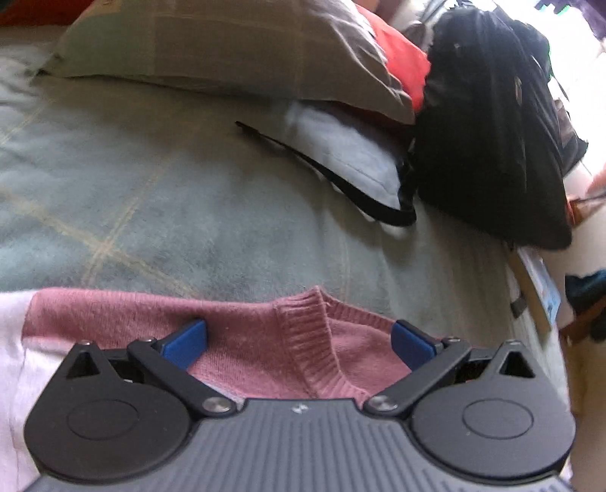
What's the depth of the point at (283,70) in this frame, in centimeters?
24.9 cm
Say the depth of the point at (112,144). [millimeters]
172 mm
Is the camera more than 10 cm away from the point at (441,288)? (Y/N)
Y
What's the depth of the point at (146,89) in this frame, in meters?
0.220 m
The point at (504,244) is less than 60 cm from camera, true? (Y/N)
Y
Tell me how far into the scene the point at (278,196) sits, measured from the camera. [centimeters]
21.8 cm
